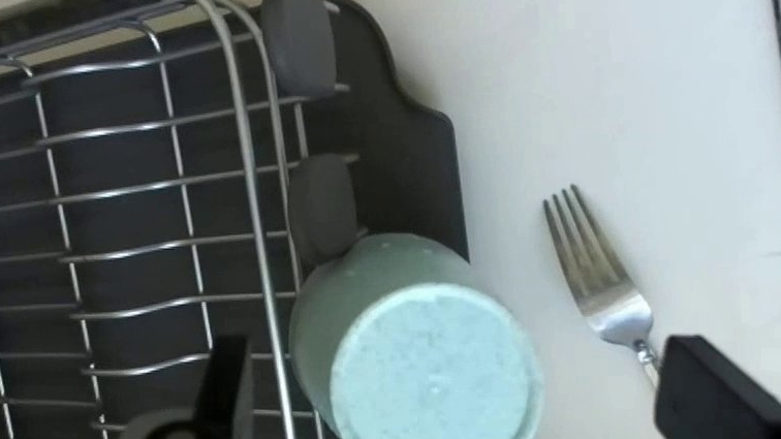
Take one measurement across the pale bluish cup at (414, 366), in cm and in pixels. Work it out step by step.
Physical size ~ 5.4 cm
Edges: (336, 431), (495, 301)
Size in pixels = sqrt((495 - 336)**2 + (431 - 301)**2) = 205 px
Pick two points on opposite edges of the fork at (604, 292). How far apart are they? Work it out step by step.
Physical size ~ 2.6 cm
Edges: (578, 308), (629, 277)
Size in pixels = sqrt((629 - 578)**2 + (308 - 277)**2) = 60 px
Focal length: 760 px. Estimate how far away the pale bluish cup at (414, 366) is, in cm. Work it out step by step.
Distance from the camera = focal length * physical size / size in pixels = 760 * 5.4 / 205 = 20.0 cm
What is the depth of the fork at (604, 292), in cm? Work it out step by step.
Distance from the camera = focal length * physical size / size in pixels = 760 * 2.6 / 60 = 32.9 cm
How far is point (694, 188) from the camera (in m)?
0.323
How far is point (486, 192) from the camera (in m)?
0.364
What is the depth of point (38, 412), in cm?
49.2
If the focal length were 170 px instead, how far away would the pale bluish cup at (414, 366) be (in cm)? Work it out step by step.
Distance from the camera = focal length * physical size / size in pixels = 170 * 5.4 / 205 = 4.5 cm
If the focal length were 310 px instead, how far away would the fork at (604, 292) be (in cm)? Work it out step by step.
Distance from the camera = focal length * physical size / size in pixels = 310 * 2.6 / 60 = 13.4 cm
